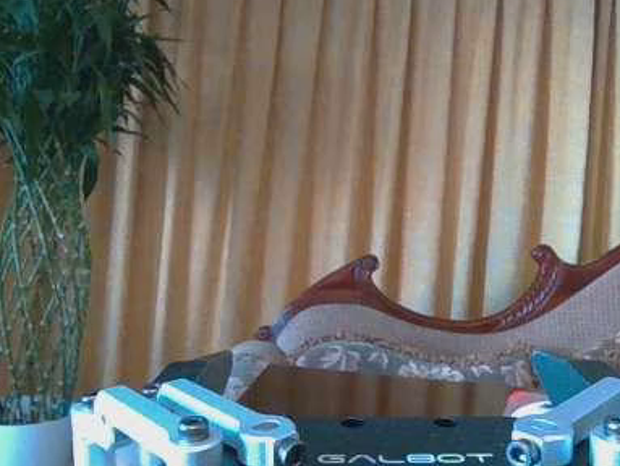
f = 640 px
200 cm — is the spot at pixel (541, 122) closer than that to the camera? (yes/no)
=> No
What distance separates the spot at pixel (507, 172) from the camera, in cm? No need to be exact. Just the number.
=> 252
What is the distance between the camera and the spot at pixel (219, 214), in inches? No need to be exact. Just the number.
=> 105
